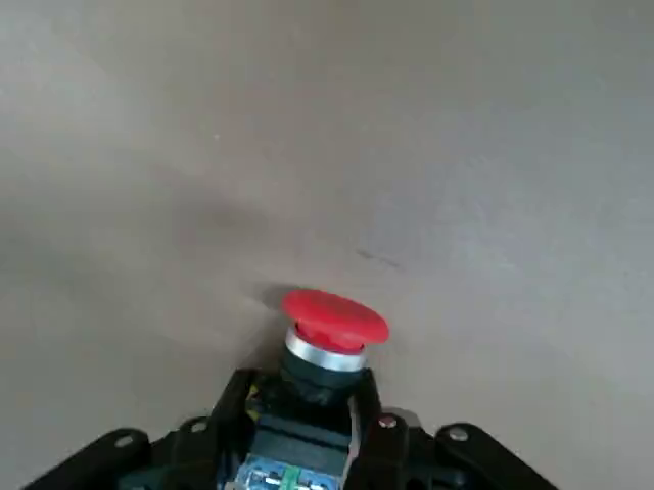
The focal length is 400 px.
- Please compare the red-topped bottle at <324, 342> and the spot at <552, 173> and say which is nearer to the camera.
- The red-topped bottle at <324, 342>
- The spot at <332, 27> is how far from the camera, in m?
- 0.15m
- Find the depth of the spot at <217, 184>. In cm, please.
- 15cm
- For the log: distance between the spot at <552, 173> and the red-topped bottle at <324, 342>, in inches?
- 4in
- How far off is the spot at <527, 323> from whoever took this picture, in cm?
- 16cm
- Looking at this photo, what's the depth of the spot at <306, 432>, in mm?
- 123mm
